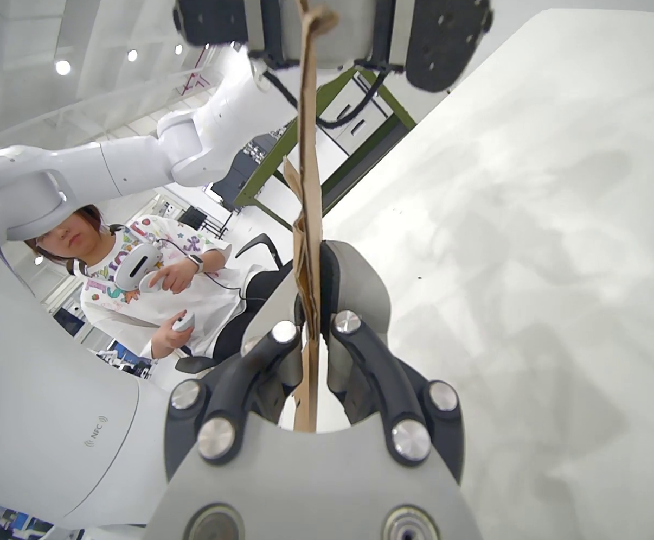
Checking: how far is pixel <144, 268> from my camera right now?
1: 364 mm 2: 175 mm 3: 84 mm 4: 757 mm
4: 757 mm
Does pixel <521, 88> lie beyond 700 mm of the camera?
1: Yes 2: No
2: No
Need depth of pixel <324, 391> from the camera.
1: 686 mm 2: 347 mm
2: 347 mm
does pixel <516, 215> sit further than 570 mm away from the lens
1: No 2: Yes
1: No
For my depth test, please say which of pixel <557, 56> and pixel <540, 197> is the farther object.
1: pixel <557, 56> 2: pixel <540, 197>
1: pixel <557, 56>
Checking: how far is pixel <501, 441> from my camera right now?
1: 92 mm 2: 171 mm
2: 171 mm
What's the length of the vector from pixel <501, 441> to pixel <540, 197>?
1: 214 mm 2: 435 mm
1: 214 mm
